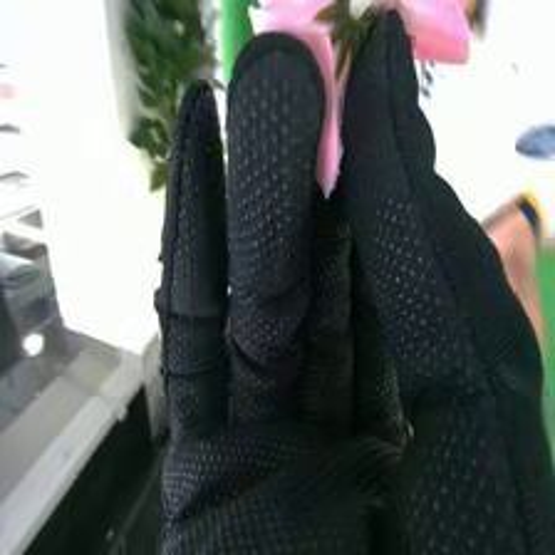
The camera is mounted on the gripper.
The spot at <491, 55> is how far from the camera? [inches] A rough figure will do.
Approx. 22 in
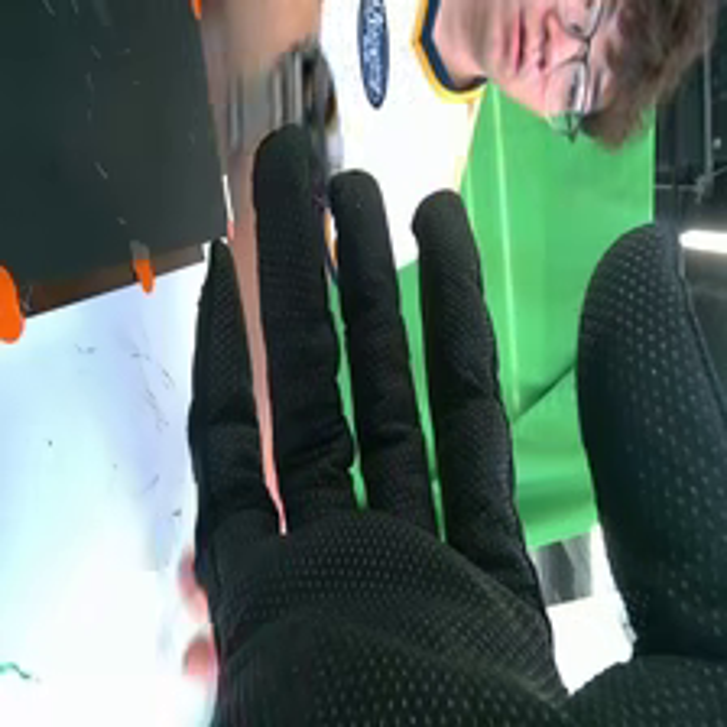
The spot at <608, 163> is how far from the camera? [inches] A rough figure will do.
Approx. 53 in
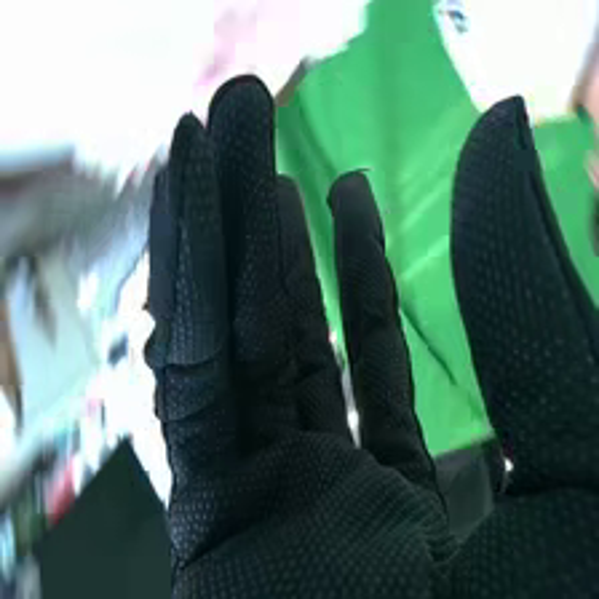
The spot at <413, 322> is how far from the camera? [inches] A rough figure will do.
Approx. 57 in
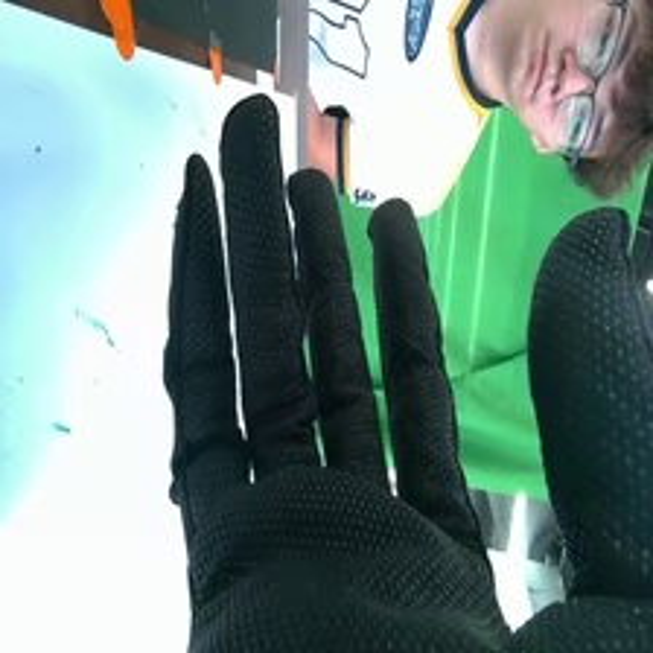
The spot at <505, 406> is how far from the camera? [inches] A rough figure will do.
Approx. 60 in
